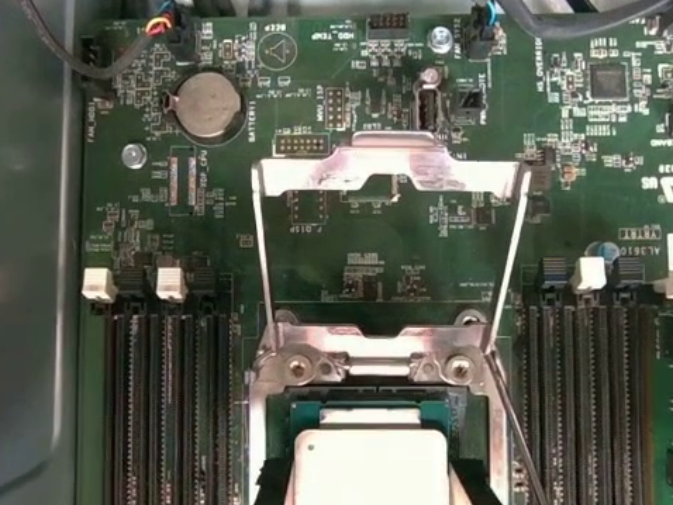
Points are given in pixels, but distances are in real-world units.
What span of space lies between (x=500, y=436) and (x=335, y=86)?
116 mm

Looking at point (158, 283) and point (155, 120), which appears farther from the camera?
point (155, 120)

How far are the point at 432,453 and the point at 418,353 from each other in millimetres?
28

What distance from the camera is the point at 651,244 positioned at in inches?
6.58

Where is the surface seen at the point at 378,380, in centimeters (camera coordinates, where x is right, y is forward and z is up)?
(1.2, 16.1, -3.7)

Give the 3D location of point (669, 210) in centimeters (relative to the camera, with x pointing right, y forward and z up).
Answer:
(10.1, 16.8, 1.3)

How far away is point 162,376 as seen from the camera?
165 millimetres

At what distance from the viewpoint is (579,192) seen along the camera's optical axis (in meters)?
0.169

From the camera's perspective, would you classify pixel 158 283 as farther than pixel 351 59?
No

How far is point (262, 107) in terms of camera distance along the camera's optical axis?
0.173 meters

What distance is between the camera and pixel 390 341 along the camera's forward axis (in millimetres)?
161

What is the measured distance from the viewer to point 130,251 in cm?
17.0

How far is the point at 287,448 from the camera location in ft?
0.525

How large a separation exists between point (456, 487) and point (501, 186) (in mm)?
77

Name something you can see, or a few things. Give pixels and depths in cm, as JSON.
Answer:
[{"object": "coin battery", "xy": [209, 104], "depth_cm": 16.7}, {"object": "cover", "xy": [356, 170], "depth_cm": 12.2}, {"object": "cpu", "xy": [366, 498], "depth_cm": 15.4}]

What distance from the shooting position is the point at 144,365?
165 mm

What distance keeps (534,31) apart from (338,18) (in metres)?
0.059
